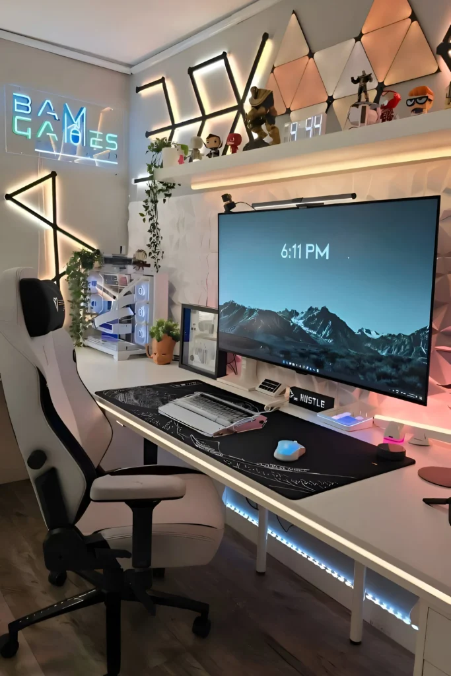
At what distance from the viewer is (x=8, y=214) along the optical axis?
2818 mm

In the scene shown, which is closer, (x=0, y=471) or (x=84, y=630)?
(x=84, y=630)

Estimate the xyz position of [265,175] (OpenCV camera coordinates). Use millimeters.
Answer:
(159, -650, 2078)

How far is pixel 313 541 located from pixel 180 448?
92 cm

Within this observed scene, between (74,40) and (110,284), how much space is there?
4.24 ft

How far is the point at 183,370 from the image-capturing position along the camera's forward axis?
2.47m

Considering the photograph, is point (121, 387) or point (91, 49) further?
point (91, 49)

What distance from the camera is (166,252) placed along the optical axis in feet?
9.41

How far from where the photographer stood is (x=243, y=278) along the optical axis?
6.95ft

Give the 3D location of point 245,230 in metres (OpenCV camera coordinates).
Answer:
(0.08, -0.43, 2.07)

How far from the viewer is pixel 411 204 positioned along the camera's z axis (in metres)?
1.48

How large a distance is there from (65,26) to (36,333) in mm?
1890

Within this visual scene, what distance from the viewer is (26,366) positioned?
4.65ft

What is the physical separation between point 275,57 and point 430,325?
4.55 ft

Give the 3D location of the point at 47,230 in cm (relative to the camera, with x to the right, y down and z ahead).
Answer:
(-101, -62, 296)

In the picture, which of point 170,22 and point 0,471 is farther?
point 0,471

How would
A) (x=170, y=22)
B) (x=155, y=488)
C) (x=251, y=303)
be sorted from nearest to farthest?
1. (x=155, y=488)
2. (x=251, y=303)
3. (x=170, y=22)

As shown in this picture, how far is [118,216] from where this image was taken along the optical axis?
127 inches

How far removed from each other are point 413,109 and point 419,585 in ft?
4.16

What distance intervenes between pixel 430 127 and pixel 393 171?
0.39 metres

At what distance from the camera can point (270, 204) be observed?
2.09m

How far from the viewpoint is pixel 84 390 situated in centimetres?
184

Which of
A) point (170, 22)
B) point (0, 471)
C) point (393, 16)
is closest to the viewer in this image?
point (393, 16)
